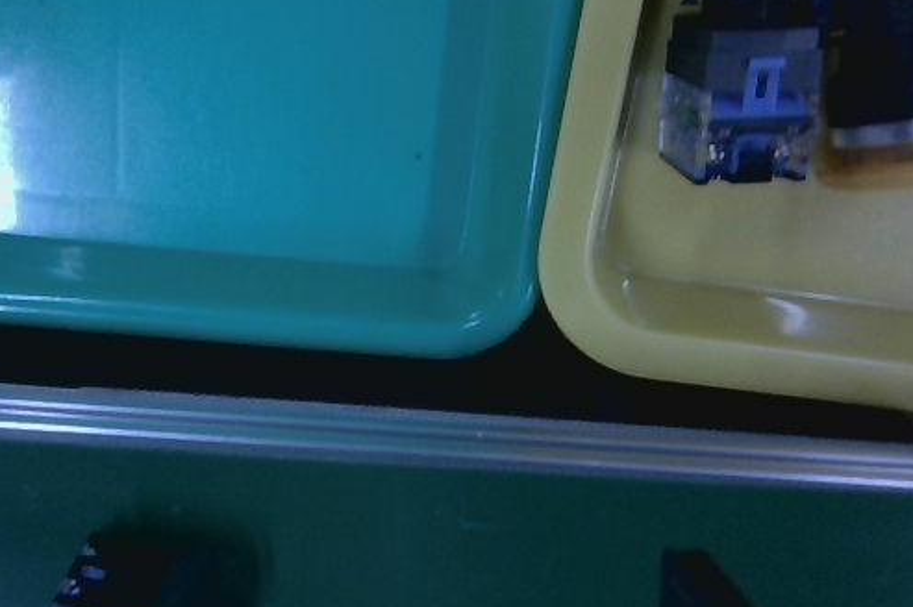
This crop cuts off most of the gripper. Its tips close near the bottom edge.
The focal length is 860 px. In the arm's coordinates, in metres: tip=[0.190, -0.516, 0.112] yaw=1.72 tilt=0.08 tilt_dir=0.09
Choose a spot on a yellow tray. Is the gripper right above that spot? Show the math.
Yellow tray: pixel (786, 287)
Where the gripper would land: (422, 478)
Error right in the image: about 0.116 m
Error up in the image: about 0.030 m
Image right, in the arm's axes = (cos(yaw), sin(yaw)) = (cos(1.72), sin(1.72)) = (-0.149, 0.989)
Image up, in the arm's axes = (-sin(yaw), cos(yaw)) = (-0.989, -0.149)
Move = error right * image right + error up * image up = 0.116 * (-0.149, 0.989) + 0.030 * (-0.989, -0.149) = (-0.047, 0.110) m
New position = tip + move = (0.190, -0.516) + (-0.047, 0.110) = (0.143, -0.406) m
Length of the move = sqrt((-0.047)^2 + 0.110^2) = 0.120 m
Lined up (within 0.02 m)? 0.120 >= 0.02, so no
